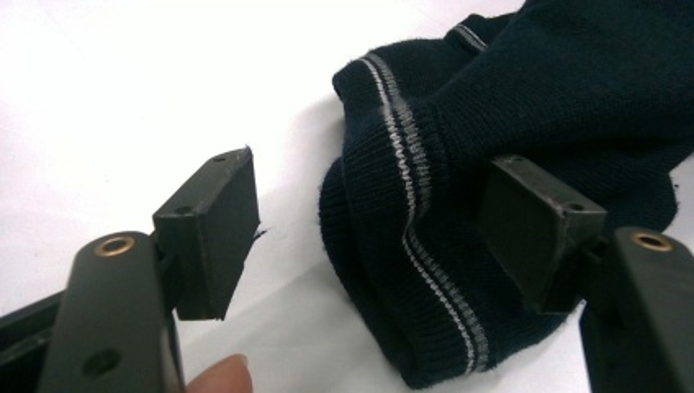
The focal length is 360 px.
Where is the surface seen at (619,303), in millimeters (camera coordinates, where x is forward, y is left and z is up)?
(64, -49, -19)

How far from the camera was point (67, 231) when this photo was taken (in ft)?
0.373

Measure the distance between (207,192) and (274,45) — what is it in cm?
15.9

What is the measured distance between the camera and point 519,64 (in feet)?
0.363

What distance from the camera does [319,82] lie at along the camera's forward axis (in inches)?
7.77

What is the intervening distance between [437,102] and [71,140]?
13.9 centimetres

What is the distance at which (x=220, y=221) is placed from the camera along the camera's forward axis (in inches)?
3.31

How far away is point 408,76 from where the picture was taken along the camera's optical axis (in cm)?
14.8

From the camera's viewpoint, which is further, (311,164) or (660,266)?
(311,164)

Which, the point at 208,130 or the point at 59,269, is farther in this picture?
the point at 208,130

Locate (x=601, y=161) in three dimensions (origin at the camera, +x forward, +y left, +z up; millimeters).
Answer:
(119, -86, 12)

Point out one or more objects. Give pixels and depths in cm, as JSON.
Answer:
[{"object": "ribbed cuff", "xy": [410, 271], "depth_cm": 11.0}]

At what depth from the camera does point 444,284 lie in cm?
10.8

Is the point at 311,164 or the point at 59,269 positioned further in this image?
the point at 311,164

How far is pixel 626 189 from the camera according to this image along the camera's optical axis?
0.411ft

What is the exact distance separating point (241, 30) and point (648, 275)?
226 mm

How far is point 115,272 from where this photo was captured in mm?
65

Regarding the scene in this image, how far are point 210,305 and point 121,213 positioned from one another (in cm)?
6.5
